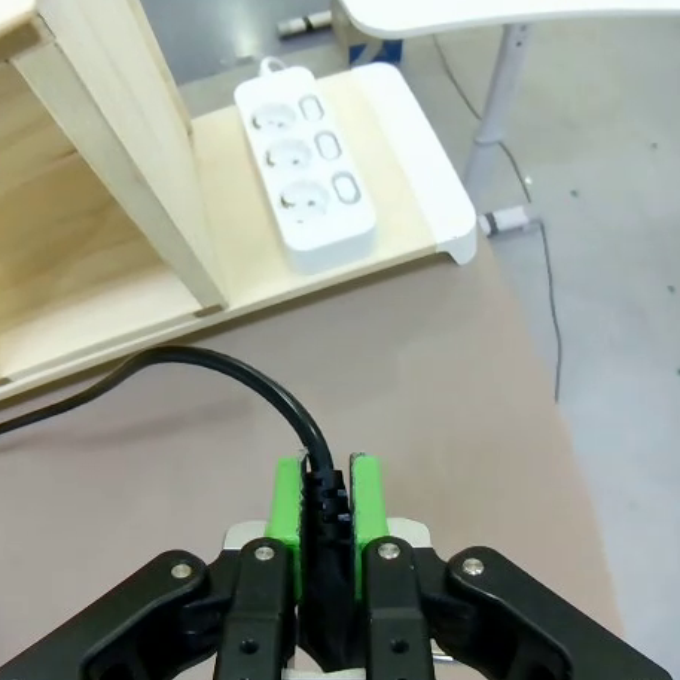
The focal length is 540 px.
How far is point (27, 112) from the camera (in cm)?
35.9
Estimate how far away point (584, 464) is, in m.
1.24
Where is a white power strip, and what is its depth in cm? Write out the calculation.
Position in the image: (319, 198)
Edges: (264, 183), (348, 154)
Apparent size = √((348 − 264)² + (183 − 154)²) = 89 px
Actual size ≈ 6.7 cm
Depth = focal length × actual size ÷ apparent size = 540 × 6.7 ÷ 89 = 40.7 cm
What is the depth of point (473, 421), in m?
0.42
